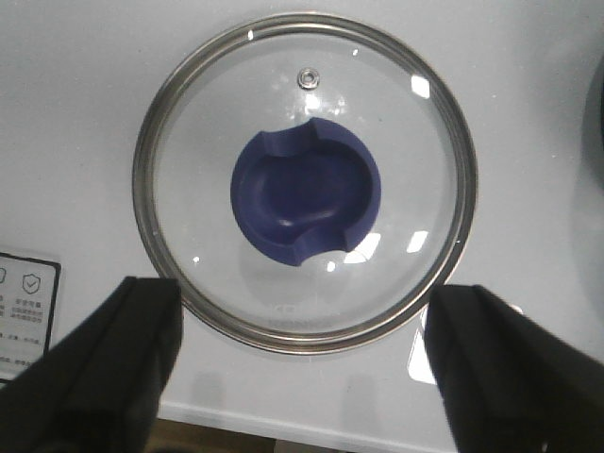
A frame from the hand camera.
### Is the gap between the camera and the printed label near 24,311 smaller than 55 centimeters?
Yes.

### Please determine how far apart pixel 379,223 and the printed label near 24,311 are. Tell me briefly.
Roughly 19.5 centimeters in a straight line.

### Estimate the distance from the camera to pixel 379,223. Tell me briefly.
24.7 centimeters, roughly.

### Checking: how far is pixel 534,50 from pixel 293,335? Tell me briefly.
~19.5 centimeters

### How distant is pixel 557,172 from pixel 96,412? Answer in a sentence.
My estimate is 24.6 centimeters.

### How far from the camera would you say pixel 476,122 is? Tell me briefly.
Approximately 24.4 centimeters.

